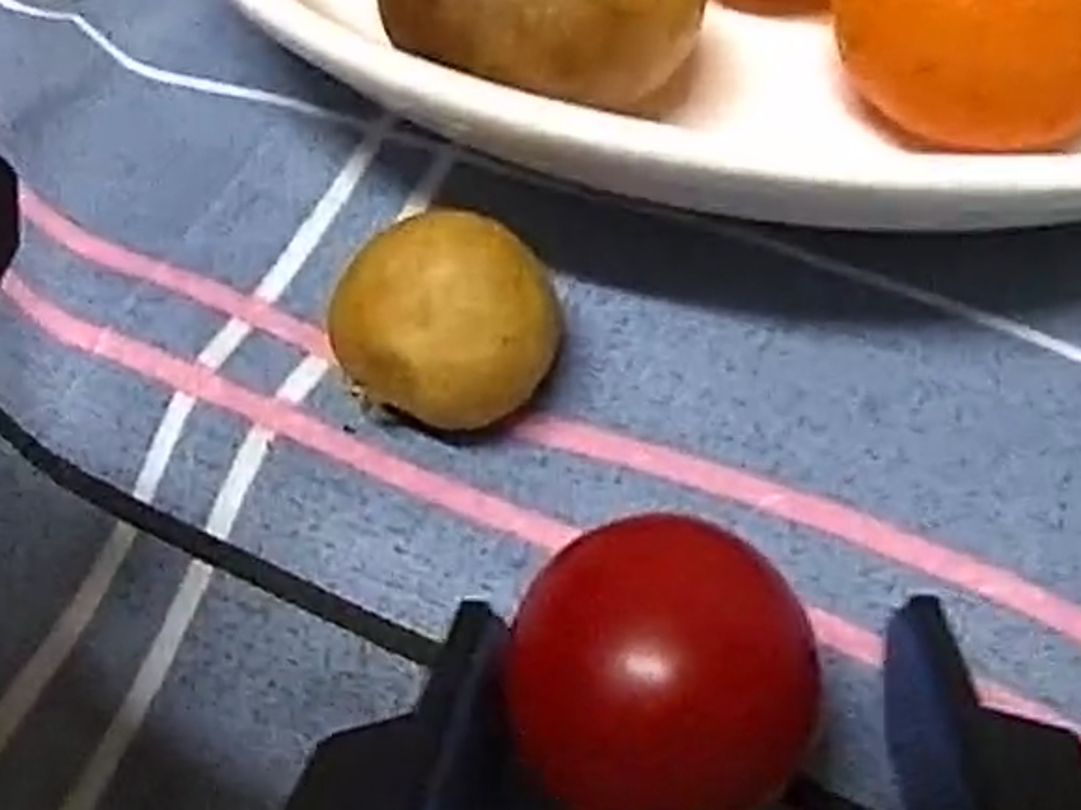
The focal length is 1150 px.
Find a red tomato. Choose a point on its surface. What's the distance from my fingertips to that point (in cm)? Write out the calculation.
Where the fingertips would meet: at (714, 657), depth ≈ 12.9 cm
Red tomato: at (662, 676), depth ≈ 10.0 cm
Forward = object depth - fingertip depth = 10.0 - 12.9 = -2.9 cm
Right of the fingertips ≈ -0.5 cm
Down from the fingertips ≈ -0.6 cm
Distance = √(forward² + right² + down²) = √((-2.9)² + (-0.5)² + (-0.6)²) = 3.0 cm
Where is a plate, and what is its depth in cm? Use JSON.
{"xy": [776, 164], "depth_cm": 12.3}
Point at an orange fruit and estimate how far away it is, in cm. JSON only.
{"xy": [983, 4], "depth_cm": 14.4}
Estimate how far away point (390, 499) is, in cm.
13.6
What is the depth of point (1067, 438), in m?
0.14
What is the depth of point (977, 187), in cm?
12.3
